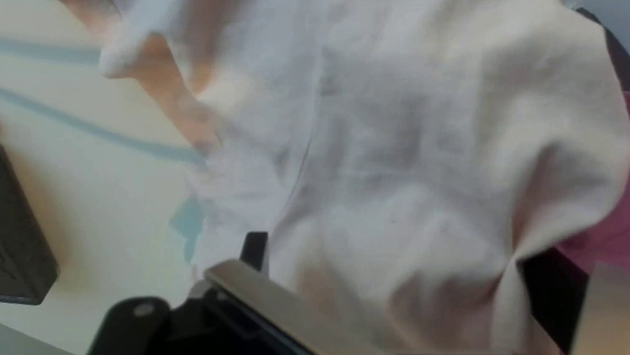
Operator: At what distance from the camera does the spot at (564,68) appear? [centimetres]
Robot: 13.2 centimetres.
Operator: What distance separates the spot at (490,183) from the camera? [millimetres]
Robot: 136 millimetres.
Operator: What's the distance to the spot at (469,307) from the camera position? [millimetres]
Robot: 146 millimetres.
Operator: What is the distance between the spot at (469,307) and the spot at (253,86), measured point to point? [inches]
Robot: 4.3 inches.
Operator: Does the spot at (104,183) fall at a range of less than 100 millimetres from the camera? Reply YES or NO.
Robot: NO.
